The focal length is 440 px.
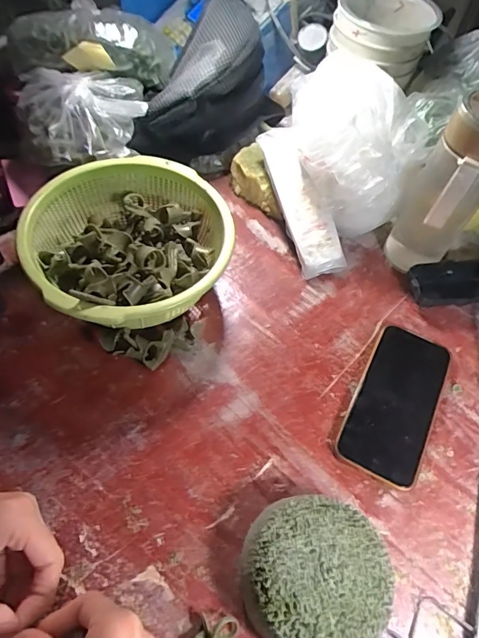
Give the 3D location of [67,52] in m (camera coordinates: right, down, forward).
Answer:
(-0.198, -0.308, 0.513)

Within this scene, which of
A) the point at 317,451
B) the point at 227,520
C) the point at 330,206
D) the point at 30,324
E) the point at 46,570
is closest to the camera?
the point at 46,570

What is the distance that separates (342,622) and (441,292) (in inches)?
14.24

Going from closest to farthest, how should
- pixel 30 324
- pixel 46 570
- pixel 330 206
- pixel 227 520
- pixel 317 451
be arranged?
pixel 46 570, pixel 227 520, pixel 317 451, pixel 30 324, pixel 330 206

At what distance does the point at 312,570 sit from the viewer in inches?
12.30

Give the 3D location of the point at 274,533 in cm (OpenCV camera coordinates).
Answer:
(2.6, 15.7, 32.4)

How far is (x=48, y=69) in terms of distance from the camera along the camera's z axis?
20.94 inches

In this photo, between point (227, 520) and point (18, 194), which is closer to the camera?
point (227, 520)

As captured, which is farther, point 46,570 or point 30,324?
point 30,324

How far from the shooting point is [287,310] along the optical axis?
19.06 inches

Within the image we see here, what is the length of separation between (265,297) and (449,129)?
23.5 centimetres

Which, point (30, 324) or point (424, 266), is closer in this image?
point (30, 324)

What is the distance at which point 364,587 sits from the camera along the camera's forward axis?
307 millimetres

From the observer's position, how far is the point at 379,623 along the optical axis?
300 millimetres

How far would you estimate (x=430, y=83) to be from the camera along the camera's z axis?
559 millimetres

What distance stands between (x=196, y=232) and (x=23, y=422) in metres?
0.250

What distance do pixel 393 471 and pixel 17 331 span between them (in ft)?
1.239

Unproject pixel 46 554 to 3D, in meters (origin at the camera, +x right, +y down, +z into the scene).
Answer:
(-0.122, 0.149, 0.280)

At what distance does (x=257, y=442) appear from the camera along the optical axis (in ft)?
1.321

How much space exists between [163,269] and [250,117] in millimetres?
284

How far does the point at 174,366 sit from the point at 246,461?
4.52 inches

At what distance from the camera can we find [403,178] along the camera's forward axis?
1.554 ft

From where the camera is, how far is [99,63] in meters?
0.527
